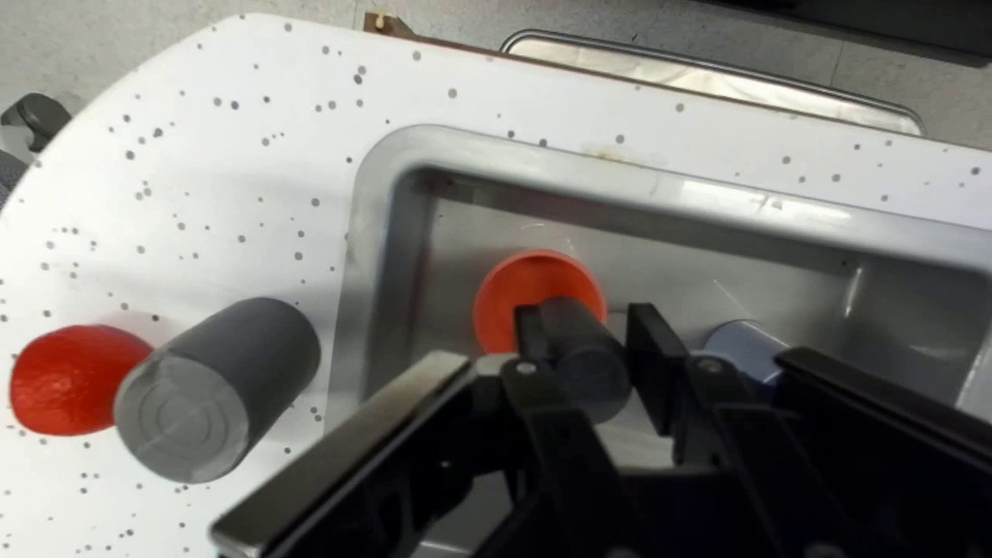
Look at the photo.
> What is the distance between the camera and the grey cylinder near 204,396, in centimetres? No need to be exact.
The grey cylinder near 204,396 appears at a camera distance of 17 cm.
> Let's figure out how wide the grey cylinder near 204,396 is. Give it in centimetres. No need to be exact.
A grasp on the grey cylinder near 204,396 requires a jaw opening of about 4 cm.
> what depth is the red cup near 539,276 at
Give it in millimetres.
From the lens, the red cup near 539,276 is about 228 mm away.
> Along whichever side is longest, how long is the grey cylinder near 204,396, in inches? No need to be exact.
At its longest, the grey cylinder near 204,396 measures roughly 3 in.
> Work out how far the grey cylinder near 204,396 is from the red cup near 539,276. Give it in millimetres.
The distance from the grey cylinder near 204,396 to the red cup near 539,276 is 125 mm.
